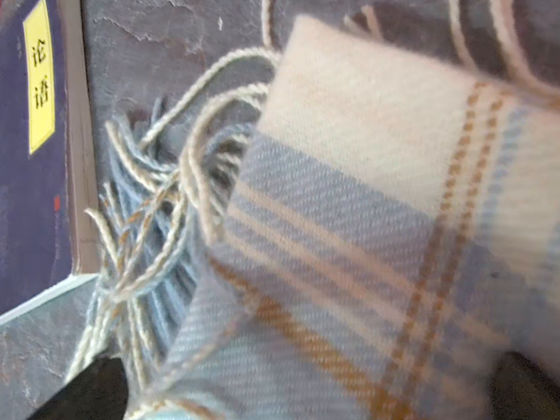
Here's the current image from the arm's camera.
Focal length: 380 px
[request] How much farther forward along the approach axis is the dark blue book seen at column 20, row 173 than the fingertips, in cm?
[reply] 13.8
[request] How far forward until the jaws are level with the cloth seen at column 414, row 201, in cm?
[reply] 2.1
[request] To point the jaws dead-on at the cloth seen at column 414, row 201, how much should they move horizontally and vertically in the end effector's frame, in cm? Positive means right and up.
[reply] (2.8, 3.3)
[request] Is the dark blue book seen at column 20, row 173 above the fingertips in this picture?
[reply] yes
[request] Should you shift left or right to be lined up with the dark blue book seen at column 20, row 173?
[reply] left
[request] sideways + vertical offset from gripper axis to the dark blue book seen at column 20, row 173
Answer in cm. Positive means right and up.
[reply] (-17.2, -2.4)
